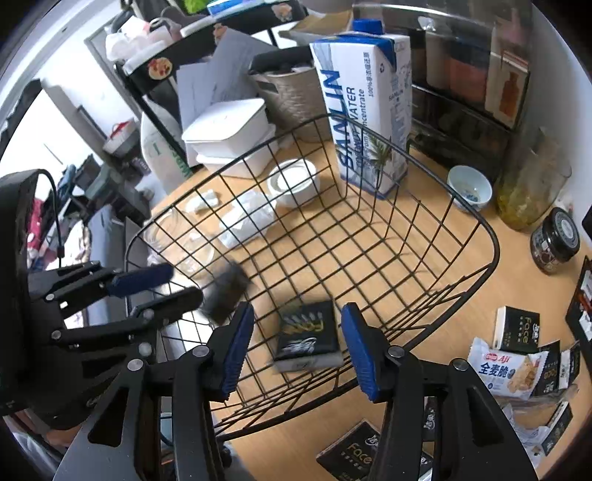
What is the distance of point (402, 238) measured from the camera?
23.8 centimetres

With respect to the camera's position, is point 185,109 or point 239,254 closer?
point 239,254

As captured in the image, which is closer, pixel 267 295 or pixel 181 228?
pixel 267 295

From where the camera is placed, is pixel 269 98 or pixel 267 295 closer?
pixel 267 295

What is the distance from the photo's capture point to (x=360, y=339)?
0.274ft

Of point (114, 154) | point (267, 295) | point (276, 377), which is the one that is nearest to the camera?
point (276, 377)

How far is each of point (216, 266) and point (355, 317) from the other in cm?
23.3

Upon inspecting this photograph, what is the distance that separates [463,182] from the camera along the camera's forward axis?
0.723 ft

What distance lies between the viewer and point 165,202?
0.414 m

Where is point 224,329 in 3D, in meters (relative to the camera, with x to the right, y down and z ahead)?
(-0.031, 0.035, 0.092)

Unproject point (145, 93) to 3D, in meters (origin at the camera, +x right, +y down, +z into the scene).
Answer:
(-0.263, -0.272, 0.267)

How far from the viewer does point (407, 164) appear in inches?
10.43

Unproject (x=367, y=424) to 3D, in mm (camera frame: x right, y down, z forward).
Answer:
(63, 154, 149)

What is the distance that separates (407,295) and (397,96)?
198 mm

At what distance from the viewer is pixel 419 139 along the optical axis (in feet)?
0.907

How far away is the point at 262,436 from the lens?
177mm

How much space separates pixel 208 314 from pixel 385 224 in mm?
228

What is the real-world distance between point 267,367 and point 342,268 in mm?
133

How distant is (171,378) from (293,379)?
0.547ft

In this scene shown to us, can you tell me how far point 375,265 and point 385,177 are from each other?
0.338 feet

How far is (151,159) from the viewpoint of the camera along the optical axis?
0.382 m

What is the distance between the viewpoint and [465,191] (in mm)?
216

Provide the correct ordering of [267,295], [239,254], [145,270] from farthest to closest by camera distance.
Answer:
[239,254], [267,295], [145,270]
